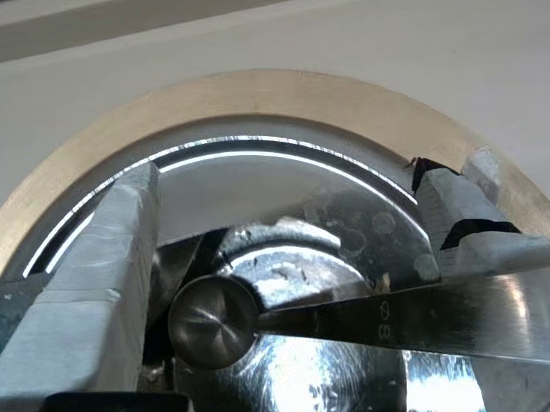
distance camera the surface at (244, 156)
Approx. 21.8 cm
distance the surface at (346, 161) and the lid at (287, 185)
Approx. 3.0 cm
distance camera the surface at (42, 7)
Approx. 23.1 cm
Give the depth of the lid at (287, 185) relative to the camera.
Approx. 21.2 cm
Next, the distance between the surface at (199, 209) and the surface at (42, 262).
Approx. 8.1 cm
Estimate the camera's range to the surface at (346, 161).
Approx. 21.0 cm
